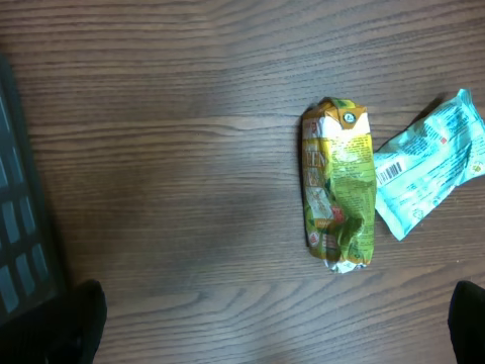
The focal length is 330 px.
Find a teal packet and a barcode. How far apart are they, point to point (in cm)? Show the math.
Teal packet: at (443, 153), depth ≈ 29.5 cm
Barcode: at (393, 171), depth ≈ 29.4 cm
Difference in the image plane ≈ 4.9 cm
Depth difference = 29.5 - 29.4 = 0.1 cm
Total distance = sqrt(difference in the image plane^2 + depth difference^2) = sqrt(4.9^2 + 0.1^2) = 4.9 cm
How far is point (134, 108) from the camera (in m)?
0.281
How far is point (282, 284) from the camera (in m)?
0.318
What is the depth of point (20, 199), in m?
0.233
